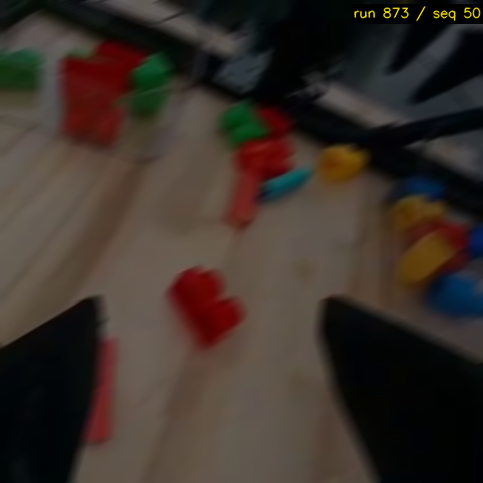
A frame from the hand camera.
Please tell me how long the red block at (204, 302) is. 6.6 centimetres
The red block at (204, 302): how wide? 4.1 centimetres
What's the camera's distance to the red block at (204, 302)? 37.1 centimetres
